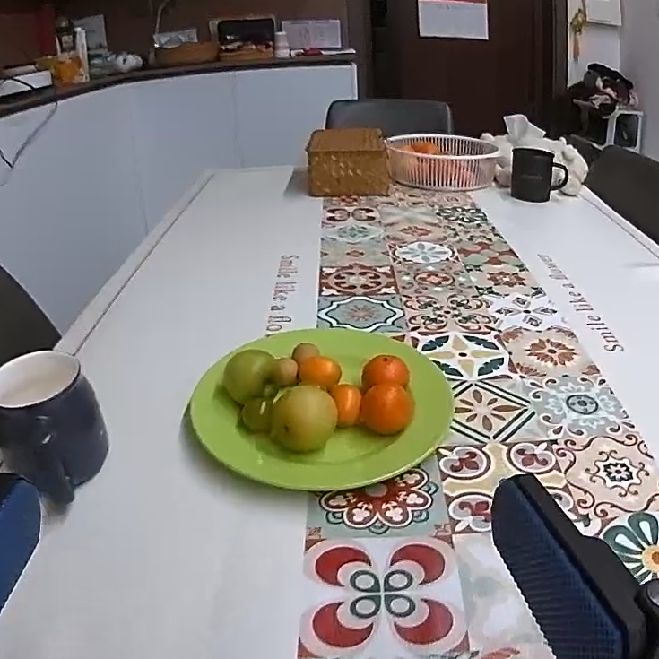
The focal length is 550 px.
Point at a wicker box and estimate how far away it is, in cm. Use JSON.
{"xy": [349, 163], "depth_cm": 102.0}
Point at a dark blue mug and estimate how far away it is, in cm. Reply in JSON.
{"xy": [48, 421], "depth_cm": 36.7}
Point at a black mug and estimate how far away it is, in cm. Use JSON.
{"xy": [534, 175], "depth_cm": 95.4}
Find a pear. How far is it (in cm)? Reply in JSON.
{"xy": [304, 419], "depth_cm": 40.3}
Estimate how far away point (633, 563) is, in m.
0.28
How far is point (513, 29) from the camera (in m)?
2.11
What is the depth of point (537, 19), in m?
2.04
